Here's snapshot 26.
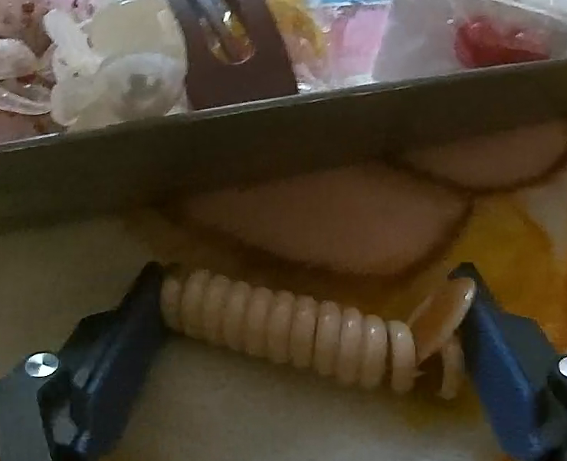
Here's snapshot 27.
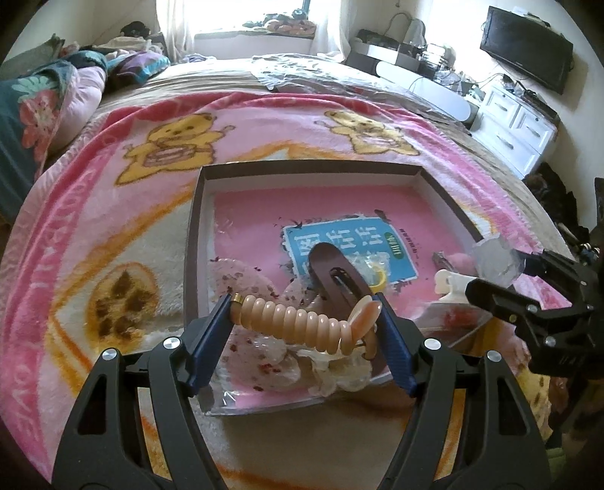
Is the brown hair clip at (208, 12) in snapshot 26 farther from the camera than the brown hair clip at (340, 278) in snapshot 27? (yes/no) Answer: No.
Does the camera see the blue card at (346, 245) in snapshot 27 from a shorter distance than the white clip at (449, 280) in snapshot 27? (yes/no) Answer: No.
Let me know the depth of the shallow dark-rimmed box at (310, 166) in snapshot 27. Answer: Approx. 26.4 cm.
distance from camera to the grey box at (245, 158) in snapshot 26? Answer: Approx. 11.9 cm.
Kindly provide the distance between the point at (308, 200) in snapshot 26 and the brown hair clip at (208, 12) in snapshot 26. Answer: Approx. 6.4 cm.
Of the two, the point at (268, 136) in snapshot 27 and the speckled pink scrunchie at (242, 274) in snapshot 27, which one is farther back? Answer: The point at (268, 136) in snapshot 27.
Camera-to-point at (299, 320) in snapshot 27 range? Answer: Approx. 10.3 cm.
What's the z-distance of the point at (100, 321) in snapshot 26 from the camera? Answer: Approx. 9.5 cm.
